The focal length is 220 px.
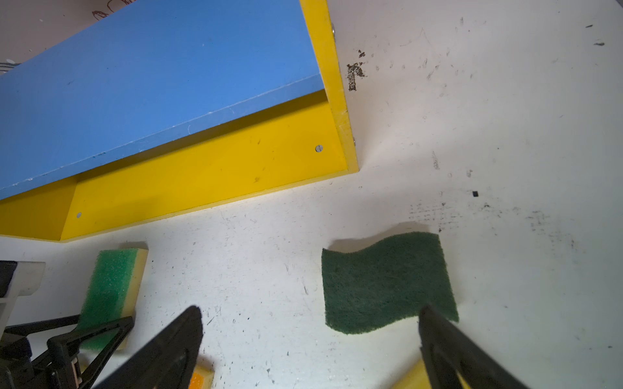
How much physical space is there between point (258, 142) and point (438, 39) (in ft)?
0.885

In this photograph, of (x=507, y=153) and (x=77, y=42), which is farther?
(x=77, y=42)

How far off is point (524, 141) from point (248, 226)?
0.313 metres

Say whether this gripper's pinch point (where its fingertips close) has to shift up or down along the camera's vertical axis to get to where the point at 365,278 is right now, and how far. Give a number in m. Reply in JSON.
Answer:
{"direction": "down", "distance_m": 0.025}

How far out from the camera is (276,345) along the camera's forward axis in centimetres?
22.6

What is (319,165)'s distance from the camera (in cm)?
26.5

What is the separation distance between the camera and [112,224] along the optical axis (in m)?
0.339

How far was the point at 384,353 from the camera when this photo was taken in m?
0.197

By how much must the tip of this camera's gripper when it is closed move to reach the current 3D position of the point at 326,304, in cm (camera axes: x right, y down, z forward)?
(1.6, 4.9, 11.1)

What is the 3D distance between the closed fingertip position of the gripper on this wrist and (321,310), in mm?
145

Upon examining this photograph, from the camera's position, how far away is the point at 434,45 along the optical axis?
0.285m

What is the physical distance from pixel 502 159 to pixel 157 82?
329mm

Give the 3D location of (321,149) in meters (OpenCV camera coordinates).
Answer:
(0.014, -0.048, 0.270)

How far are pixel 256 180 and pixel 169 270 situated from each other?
0.539ft

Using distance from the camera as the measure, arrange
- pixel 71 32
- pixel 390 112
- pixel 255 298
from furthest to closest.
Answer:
pixel 71 32, pixel 390 112, pixel 255 298

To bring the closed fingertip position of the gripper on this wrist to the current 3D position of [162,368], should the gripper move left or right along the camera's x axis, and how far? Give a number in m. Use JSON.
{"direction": "left", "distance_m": 0.046}

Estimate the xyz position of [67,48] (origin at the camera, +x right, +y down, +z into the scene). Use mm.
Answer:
(-300, -164, 270)

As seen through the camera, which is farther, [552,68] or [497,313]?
[552,68]

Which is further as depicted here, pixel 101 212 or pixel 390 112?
pixel 101 212

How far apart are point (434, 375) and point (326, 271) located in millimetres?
136

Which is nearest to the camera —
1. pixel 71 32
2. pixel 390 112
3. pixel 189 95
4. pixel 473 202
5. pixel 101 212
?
pixel 189 95

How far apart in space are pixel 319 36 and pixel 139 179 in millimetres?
372

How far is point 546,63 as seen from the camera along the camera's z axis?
23.7 centimetres

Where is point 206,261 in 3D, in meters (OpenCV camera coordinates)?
(-0.134, 0.085, 0.282)

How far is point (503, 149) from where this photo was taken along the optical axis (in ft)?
0.728

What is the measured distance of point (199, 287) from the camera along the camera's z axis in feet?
0.896

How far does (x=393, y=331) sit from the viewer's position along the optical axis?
0.200 metres
